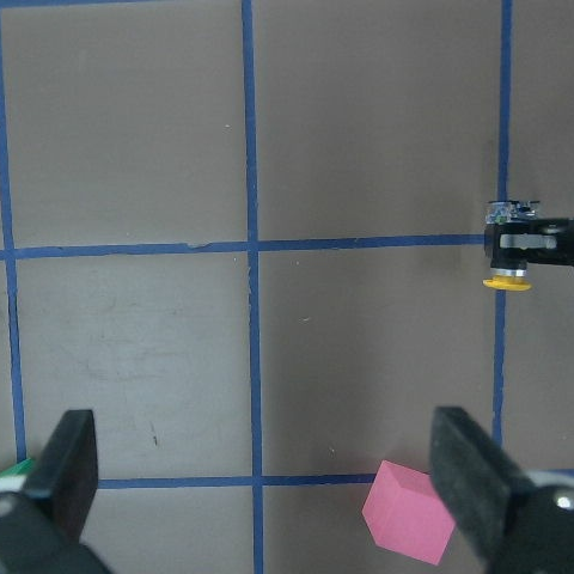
[INFO] TCP correction for the pink cube at [410, 523] (centimetres): right by 15.1; down by 24.2
[INFO] the pink cube at [410, 523] depth value (centimetres): 50.2
